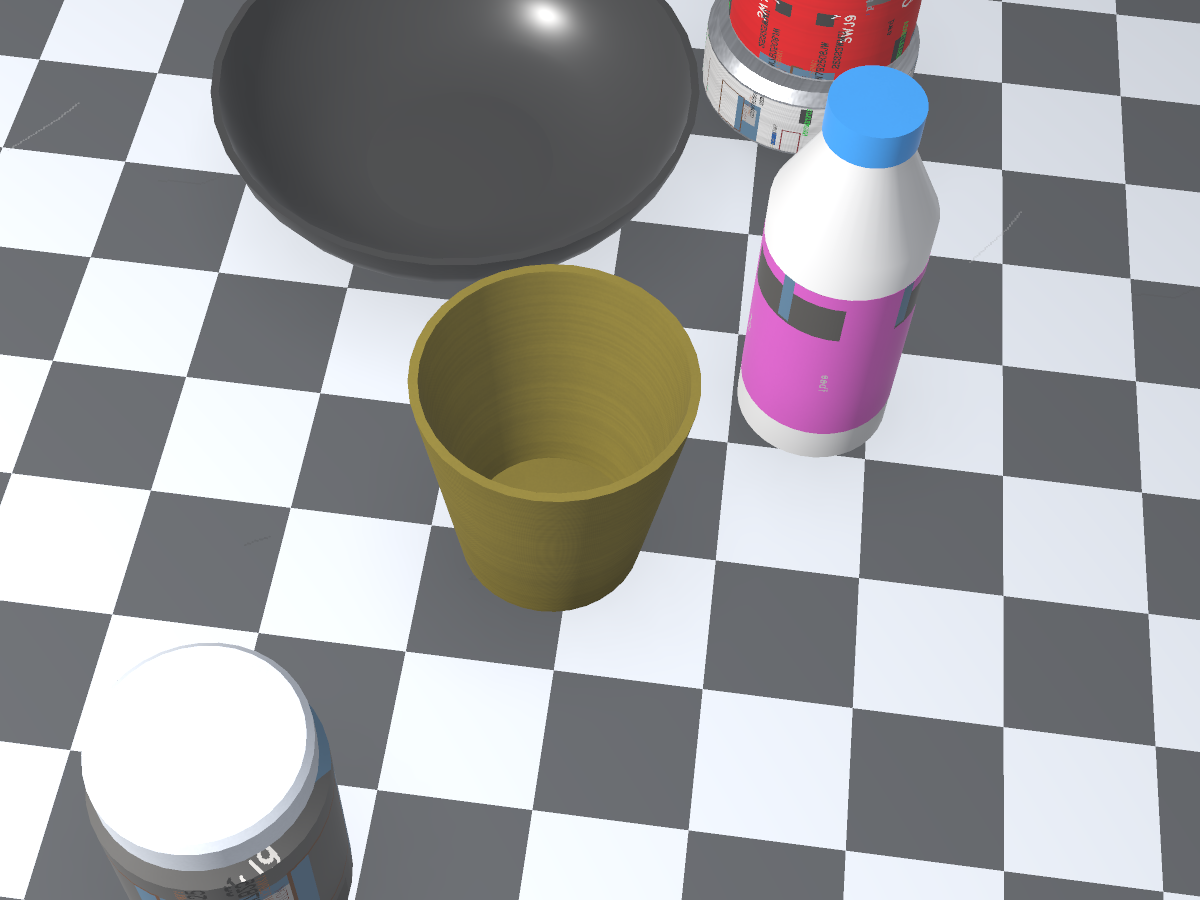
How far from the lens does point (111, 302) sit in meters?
0.675

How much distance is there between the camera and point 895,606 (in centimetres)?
61.5

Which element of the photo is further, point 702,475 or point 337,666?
point 702,475

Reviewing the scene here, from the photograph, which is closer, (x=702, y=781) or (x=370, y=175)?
(x=702, y=781)

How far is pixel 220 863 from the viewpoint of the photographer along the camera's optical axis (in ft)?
1.516

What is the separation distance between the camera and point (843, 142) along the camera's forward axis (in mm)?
537

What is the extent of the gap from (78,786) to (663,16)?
14.16 inches

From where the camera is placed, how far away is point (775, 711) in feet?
1.941

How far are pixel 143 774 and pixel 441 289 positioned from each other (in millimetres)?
269

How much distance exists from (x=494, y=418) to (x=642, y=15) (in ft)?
0.649

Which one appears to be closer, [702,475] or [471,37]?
[702,475]

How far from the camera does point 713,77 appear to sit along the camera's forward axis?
72.6 centimetres

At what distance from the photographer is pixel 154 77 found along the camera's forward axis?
29.15 inches

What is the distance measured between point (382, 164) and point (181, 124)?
8.5 cm

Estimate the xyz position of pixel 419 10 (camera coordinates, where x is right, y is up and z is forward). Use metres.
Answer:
(-0.074, 0.180, 0.741)

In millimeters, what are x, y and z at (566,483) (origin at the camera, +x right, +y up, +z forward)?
(-12, -12, 633)

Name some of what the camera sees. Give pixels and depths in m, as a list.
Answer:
- bottle (840,269): 0.562 m
- jar (215,781): 0.464 m

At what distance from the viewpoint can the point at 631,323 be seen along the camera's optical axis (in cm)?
58.0
